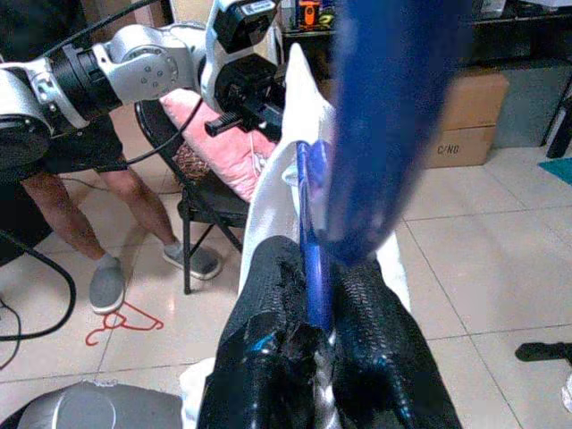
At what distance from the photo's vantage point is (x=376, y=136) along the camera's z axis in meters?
0.06

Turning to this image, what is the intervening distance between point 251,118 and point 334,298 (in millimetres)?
265

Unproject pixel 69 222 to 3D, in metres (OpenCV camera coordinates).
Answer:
(-0.675, 0.035, 1.105)

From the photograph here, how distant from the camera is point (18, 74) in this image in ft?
1.00

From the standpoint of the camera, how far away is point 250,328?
0.06 meters

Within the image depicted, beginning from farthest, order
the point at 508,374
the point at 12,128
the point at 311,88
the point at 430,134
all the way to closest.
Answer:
the point at 508,374
the point at 12,128
the point at 311,88
the point at 430,134

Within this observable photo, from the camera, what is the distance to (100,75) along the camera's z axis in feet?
1.05

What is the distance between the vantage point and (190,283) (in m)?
1.24

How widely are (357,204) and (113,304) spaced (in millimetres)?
1278

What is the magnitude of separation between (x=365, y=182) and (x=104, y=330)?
1268 millimetres

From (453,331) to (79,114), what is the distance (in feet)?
3.49

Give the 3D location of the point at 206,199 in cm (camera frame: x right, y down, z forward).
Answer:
(-22.6, -3.3, 100.8)

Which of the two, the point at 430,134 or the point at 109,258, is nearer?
the point at 430,134

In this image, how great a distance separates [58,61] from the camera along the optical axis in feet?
1.03

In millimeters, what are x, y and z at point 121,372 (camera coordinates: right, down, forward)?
(-479, 461, 1029)

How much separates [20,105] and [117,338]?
0.98m

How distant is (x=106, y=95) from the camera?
33.2cm

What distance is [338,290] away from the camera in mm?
72

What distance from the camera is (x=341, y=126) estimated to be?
0.211 feet

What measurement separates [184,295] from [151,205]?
32.1 cm

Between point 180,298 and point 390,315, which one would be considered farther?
point 180,298

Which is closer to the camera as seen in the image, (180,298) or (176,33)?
(176,33)

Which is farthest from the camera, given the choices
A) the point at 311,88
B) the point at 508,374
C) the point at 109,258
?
the point at 109,258
